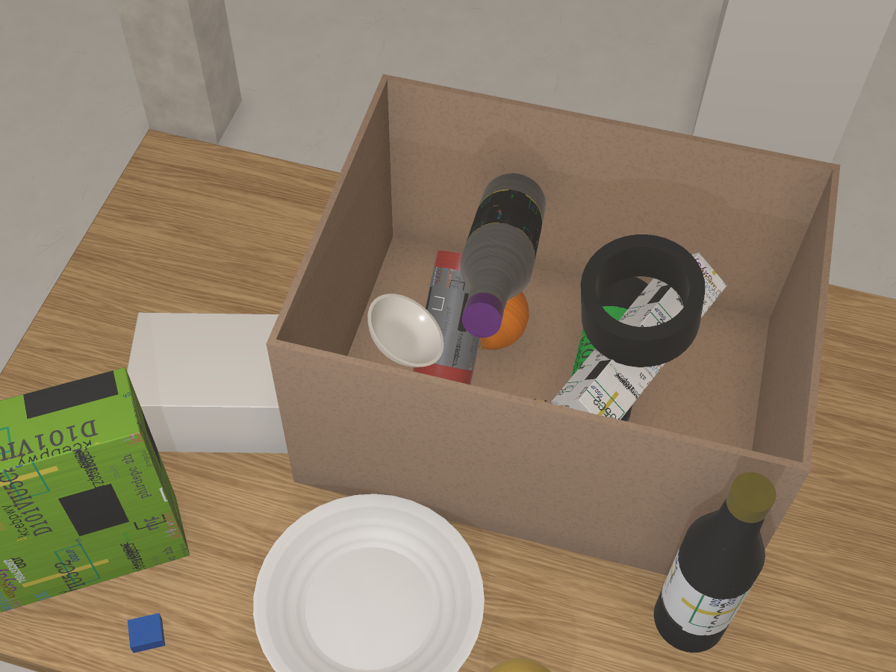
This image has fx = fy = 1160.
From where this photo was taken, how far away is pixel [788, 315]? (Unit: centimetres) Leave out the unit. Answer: 103.0
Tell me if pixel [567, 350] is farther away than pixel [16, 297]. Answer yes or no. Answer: no
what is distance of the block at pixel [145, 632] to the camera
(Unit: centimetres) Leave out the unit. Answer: 94.4
